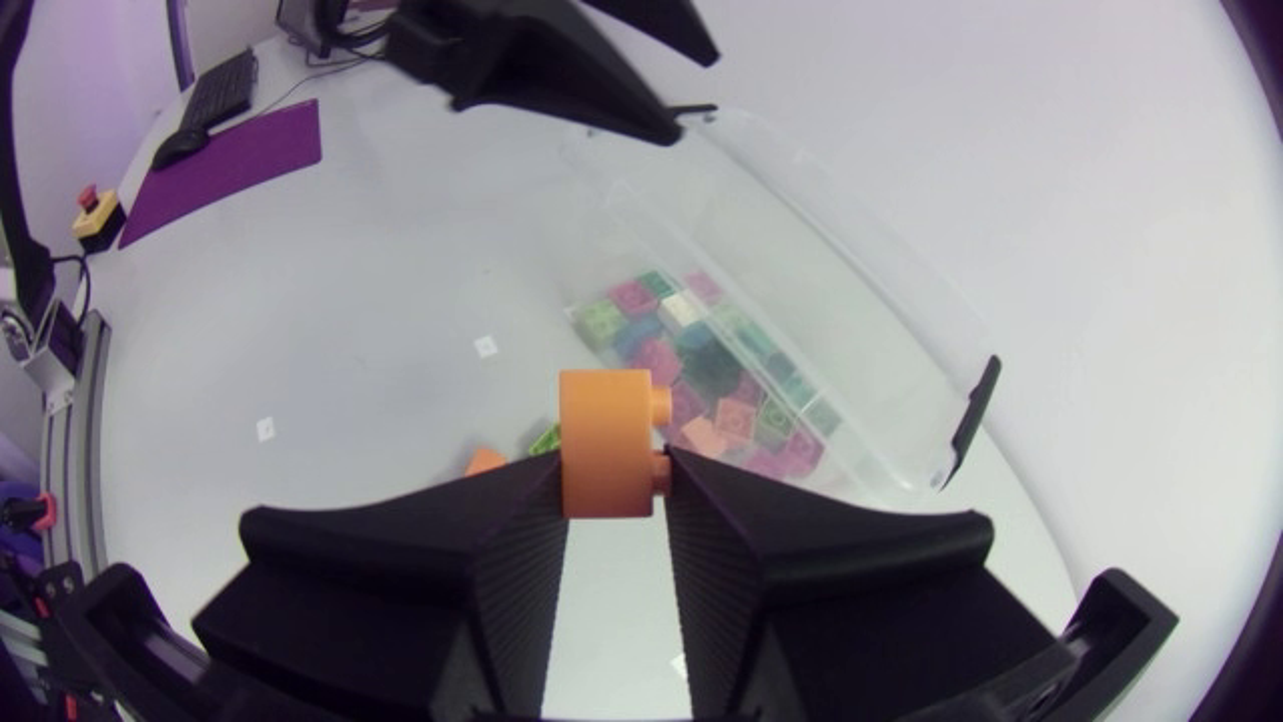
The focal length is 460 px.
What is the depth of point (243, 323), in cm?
31.3
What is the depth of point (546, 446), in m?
0.304
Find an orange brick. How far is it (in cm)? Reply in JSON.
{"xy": [608, 442], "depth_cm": 9.2}
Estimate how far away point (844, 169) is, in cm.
51.5
